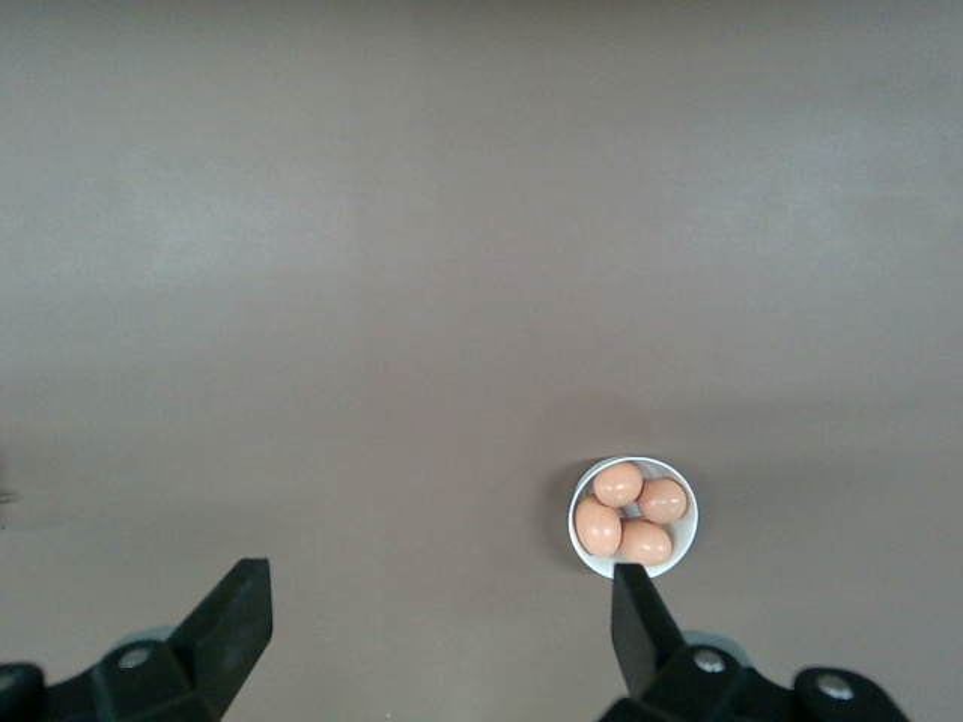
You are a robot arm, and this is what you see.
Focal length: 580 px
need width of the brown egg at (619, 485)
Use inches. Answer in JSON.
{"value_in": 1.8}

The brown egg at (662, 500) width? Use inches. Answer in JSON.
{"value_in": 1.6}

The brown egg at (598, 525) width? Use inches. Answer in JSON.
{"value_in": 1.6}

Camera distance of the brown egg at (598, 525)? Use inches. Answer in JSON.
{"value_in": 20.7}

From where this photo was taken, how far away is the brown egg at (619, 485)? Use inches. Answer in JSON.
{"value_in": 20.5}

